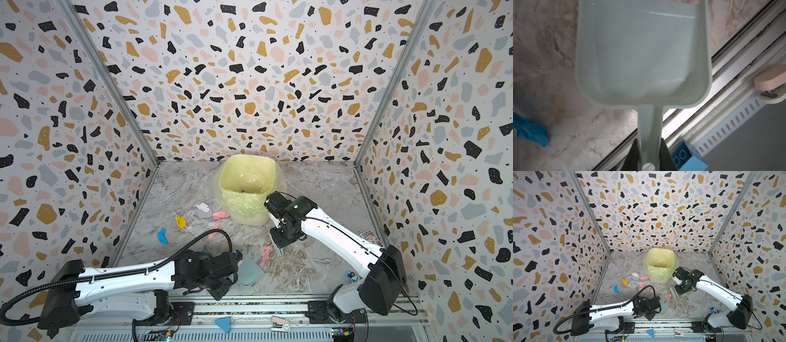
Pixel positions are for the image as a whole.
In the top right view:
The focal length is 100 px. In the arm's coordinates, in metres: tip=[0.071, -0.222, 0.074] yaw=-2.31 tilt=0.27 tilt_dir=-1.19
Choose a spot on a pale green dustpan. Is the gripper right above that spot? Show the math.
Pale green dustpan: pixel (642, 51)
Where the gripper would land: (646, 145)
Error right in the picture: about 0.000 m
Error up in the picture: about 0.085 m
Picture right, in the arm's axes = (cos(yaw), sin(yaw)) = (cos(-2.31), sin(-2.31)) = (-0.674, -0.739)
Picture up, in the arm's axes = (-sin(yaw), cos(yaw)) = (0.739, -0.674)
Move = error right * picture right + error up * picture up = 0.000 * (-0.674, -0.739) + 0.085 * (0.739, -0.674) = (0.063, -0.057) m
New position = tip + move = (0.071, -0.222) + (0.063, -0.057) = (0.134, -0.279) m
Length of the move = sqrt(0.063^2 + (-0.057)^2) = 0.085 m
Lined up (within 0.02 m)? 0.085 >= 0.02, so no
